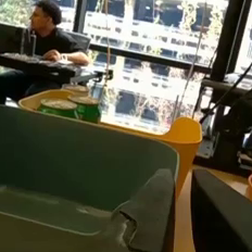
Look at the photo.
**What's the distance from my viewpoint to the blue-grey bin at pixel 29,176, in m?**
Approximately 0.496 metres.

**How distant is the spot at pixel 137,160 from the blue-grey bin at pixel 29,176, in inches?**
Approximately 6.1 inches.

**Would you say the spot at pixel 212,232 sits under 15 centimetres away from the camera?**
Yes.

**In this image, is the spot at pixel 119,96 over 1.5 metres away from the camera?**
Yes.

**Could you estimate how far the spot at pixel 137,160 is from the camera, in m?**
Approximately 0.463 metres.

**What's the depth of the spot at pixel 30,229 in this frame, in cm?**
Approximately 31.1 centimetres.

